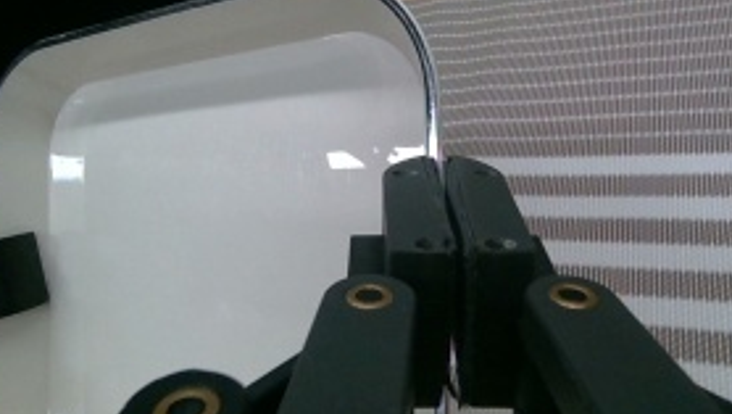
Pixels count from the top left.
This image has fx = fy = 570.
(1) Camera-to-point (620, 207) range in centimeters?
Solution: 23 centimetres
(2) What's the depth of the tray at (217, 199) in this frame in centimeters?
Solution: 17 centimetres
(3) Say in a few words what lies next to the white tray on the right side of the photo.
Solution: a striped woven surface
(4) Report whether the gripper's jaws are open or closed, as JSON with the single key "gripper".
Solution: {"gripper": "closed"}
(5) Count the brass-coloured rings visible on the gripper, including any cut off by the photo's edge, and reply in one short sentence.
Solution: Three brass-coloured rings are visible.
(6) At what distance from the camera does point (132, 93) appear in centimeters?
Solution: 18 centimetres
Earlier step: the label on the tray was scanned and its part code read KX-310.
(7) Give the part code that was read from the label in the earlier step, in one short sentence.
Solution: The part code was KX-310.
